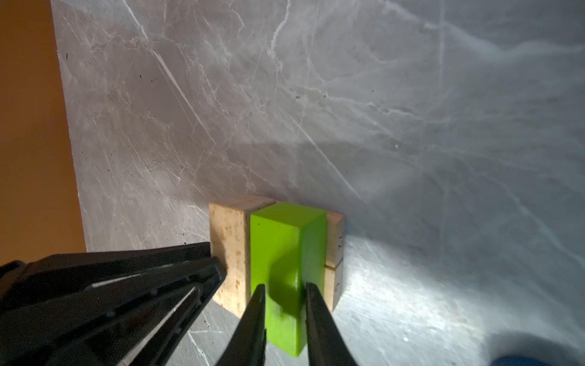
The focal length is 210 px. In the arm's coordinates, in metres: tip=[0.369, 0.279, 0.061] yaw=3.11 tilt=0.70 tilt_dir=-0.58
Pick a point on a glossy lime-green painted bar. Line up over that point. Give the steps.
Glossy lime-green painted bar: pixel (282, 234)
Where the gripper would land: (283, 294)
Error right in the picture ≈ -0.001 m
Error up in the picture ≈ 0.027 m
Picture right, in the arm's axes = (cos(yaw), sin(yaw)) = (cos(3.11), sin(3.11)) = (-1.000, 0.032)
Picture up, in the arm's axes = (-sin(yaw), cos(yaw)) = (-0.032, -1.000)
Move = error right × picture right + error up × picture up = -0.001 × (-1.000, 0.032) + 0.027 × (-0.032, -1.000) = (0.000, -0.027) m
New position = tip + move = (0.369, 0.279) + (0.000, -0.027) = (0.369, 0.252) m
Length of the move = √(0.000² + (-0.027)²) = 0.027 m
Lined up already (within 0.02 m)? 0.027 ≥ 0.02, so no
